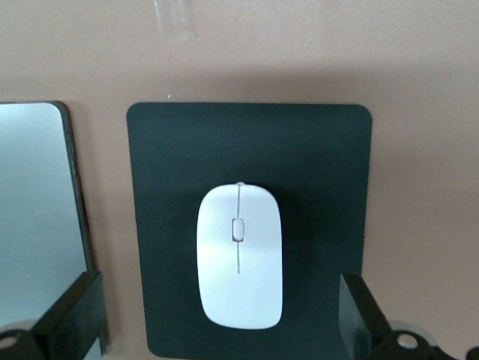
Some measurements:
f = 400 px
<question>pointing line of jaws within 2 centimeters of the mouse seen at 240,256
(Y/N)</question>
<answer>N</answer>
<question>Along the gripper's pointing direction, would the mouse seen at 240,256 lie beyond a 20 centimeters advance? (Y/N)</question>
<answer>N</answer>
